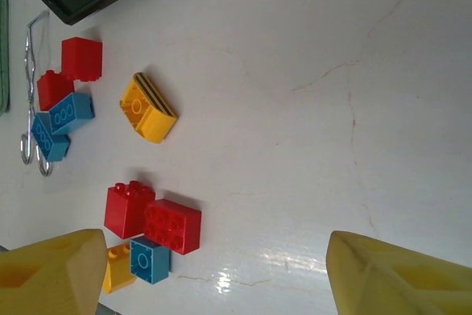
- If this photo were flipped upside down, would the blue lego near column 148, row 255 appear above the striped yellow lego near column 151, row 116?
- Yes.
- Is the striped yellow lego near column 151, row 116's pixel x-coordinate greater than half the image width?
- No.
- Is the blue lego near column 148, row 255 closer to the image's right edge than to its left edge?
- No.
